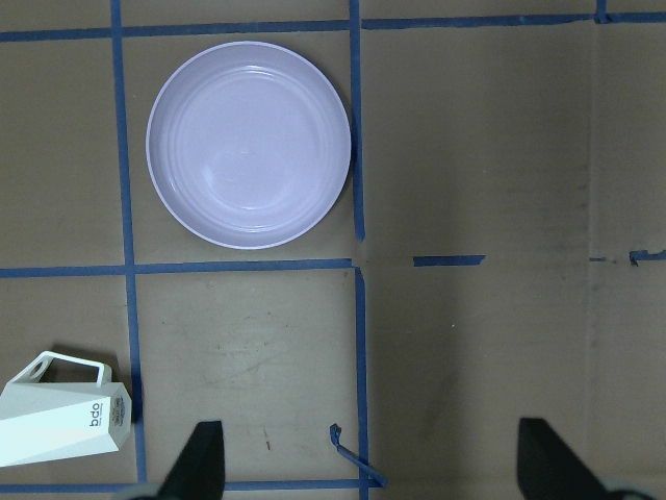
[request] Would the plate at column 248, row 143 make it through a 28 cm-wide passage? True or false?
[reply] true
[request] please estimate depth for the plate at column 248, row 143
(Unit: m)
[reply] 0.489 m
